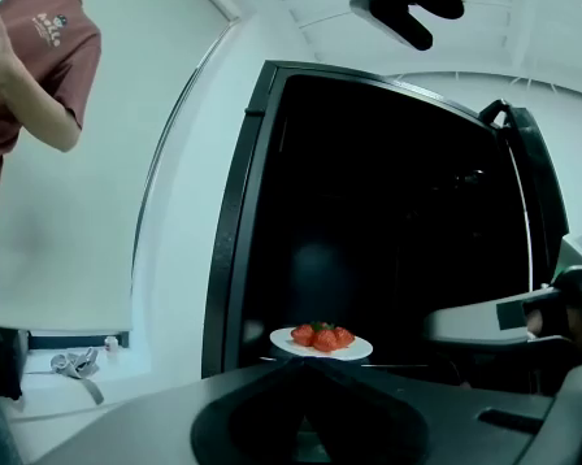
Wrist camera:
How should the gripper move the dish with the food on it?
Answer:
Keep it level and move slowly
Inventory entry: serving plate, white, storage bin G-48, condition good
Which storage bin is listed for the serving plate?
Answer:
G-48
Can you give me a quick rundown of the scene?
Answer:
A white plate of red, strawberry-like items sits in front of a large dark opening with a black frame. A person in a reddish short-sleeved shirt is partly visible at the left, near a pale wall or panel. Dark gripper parts show at the bottom of the view.
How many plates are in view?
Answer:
One
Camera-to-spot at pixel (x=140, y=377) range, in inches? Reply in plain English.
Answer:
From the lens, the spot at pixel (x=140, y=377) is about 18.1 in away.
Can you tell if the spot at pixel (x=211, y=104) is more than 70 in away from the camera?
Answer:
nope
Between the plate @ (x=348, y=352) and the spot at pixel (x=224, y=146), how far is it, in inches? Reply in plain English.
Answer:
Measured in 3D, the distance from the spot at pixel (x=224, y=146) to the plate @ (x=348, y=352) is 36.3 in.
